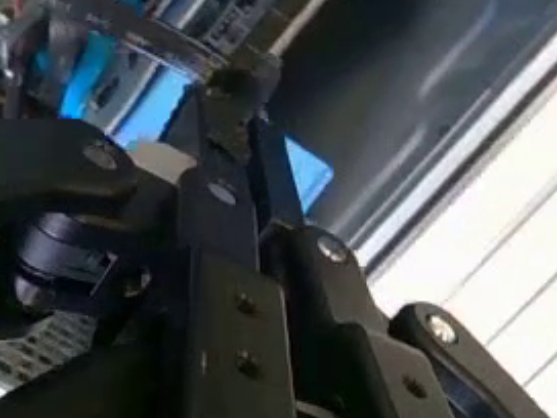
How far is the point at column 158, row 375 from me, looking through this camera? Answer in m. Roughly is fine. 0.09 meters or so.
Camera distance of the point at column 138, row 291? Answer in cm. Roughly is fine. The camera is 11 centimeters from the point at column 138, row 291.
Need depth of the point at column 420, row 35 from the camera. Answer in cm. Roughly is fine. Depth: 25 centimeters.
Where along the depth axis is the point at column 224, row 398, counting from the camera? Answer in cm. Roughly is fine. Approximately 8 centimeters.
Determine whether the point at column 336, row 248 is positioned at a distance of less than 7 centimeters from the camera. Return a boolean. false
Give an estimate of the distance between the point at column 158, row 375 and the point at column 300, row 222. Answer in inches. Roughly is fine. Just about 2 inches.
